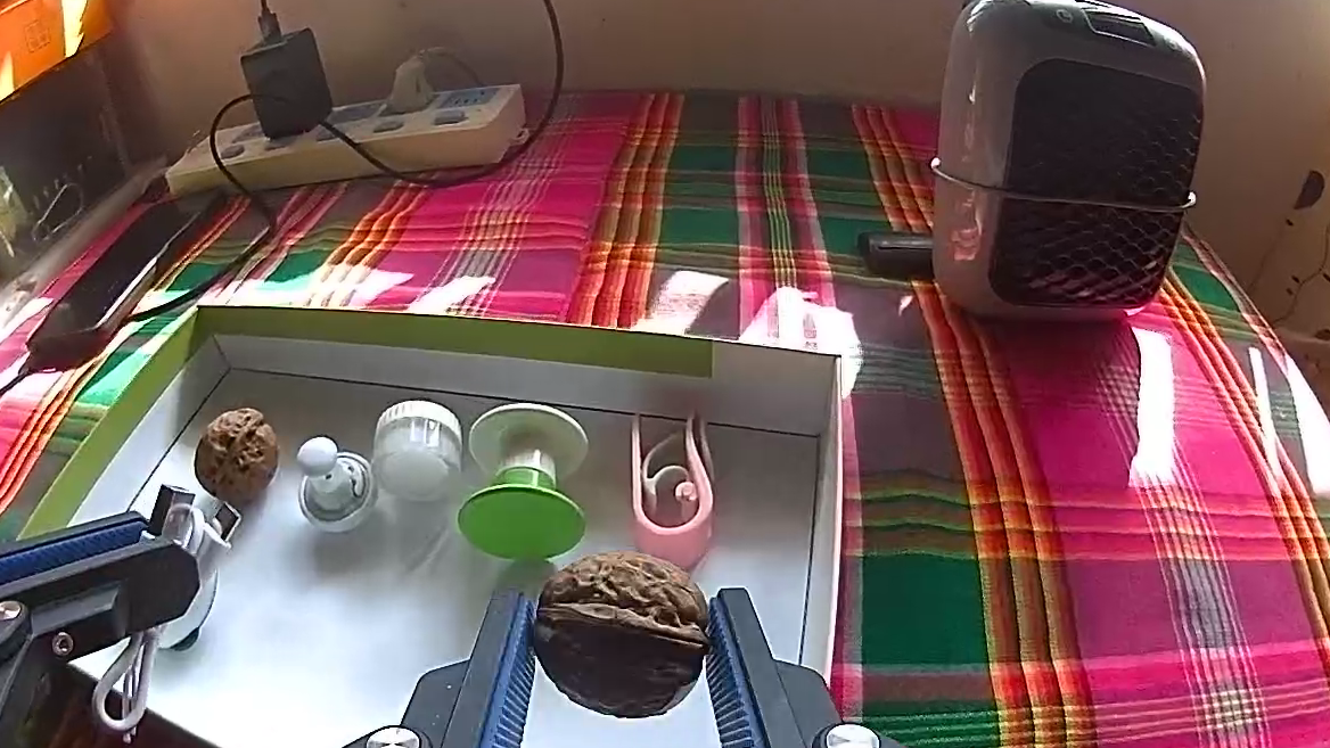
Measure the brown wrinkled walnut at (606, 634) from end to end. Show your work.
Physical size ≈ 2.8 cm
Edges: (535, 634), (706, 634)
Size in the image = 706 - 535 = 171 px
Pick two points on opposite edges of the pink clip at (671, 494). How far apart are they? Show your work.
Physical size ≈ 2.2 cm
Edges: (632, 494), (713, 494)
Size in the image = 713 - 632 = 81 px
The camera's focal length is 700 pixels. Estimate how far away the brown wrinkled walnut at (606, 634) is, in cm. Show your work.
Distance from the camera = focal length · physical size / size in the image = 700 · 2.8 / 171 = 11.5 cm
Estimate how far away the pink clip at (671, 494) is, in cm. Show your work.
Distance from the camera = focal length · physical size / size in the image = 700 · 2.2 / 81 = 19.0 cm
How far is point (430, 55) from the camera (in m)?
0.406
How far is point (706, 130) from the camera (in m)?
0.395
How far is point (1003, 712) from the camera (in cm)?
14.9
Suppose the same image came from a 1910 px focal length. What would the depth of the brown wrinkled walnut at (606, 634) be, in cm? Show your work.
Distance from the camera = focal length · physical size / size in the image = 1910 · 2.8 / 171 = 31.3 cm
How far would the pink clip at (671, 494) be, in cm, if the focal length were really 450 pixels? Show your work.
Distance from the camera = focal length · physical size / size in the image = 450 · 2.2 / 81 = 12.2 cm
